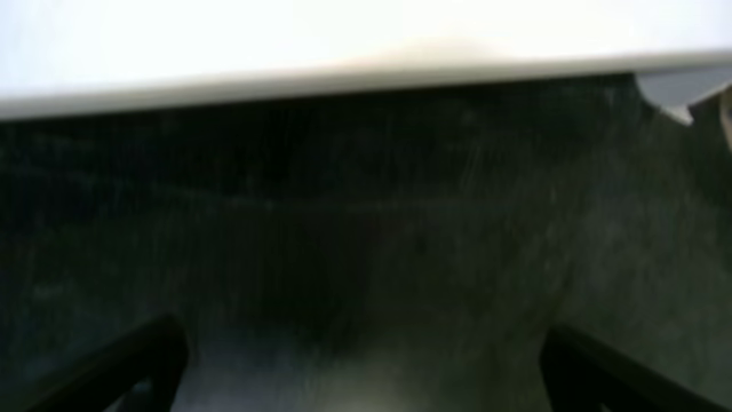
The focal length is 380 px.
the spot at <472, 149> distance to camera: 11 in
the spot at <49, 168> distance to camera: 8 in
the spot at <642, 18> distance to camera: 8 in
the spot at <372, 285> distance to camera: 9 in
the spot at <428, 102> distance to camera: 11 in
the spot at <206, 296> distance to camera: 8 in
